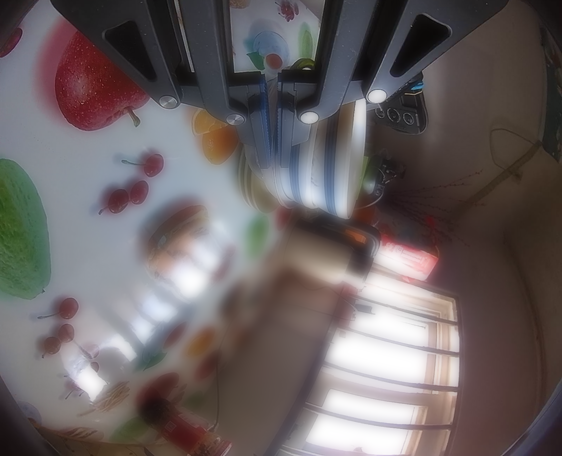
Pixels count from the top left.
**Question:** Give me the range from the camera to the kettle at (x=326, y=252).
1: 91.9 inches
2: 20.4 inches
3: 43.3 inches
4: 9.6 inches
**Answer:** 2

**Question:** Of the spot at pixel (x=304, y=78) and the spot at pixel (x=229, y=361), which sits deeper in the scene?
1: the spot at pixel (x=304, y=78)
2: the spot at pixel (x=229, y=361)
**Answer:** 2

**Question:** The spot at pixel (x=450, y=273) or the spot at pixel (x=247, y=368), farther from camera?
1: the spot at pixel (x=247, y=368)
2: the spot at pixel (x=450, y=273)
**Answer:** 2

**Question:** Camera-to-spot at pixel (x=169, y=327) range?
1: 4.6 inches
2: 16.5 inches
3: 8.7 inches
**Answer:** 3

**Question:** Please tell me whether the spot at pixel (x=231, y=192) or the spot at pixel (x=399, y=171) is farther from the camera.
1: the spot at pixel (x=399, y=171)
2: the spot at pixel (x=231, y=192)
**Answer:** 1

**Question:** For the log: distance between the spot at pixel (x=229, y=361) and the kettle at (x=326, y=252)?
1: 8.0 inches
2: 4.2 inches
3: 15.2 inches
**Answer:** 3

